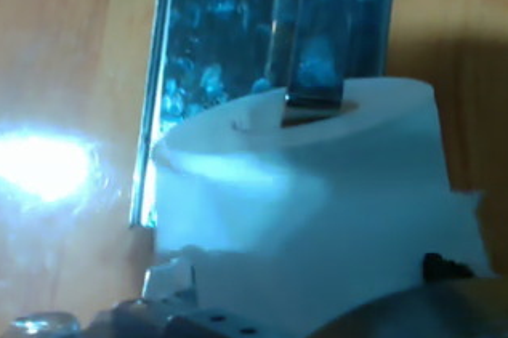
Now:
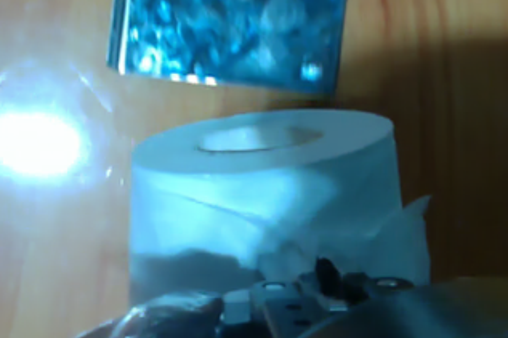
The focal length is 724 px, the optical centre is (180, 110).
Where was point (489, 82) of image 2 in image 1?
out of view
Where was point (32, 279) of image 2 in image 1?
out of view
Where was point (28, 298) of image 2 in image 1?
out of view
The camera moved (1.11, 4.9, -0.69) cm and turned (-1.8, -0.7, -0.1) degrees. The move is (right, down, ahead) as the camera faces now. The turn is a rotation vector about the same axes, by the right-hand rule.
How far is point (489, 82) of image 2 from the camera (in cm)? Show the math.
Match in image 1: out of view, so can't triangulate
Depth: about 32.5 cm
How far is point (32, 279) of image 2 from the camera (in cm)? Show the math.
Match in image 1: out of view, so can't triangulate
Depth: about 31.0 cm
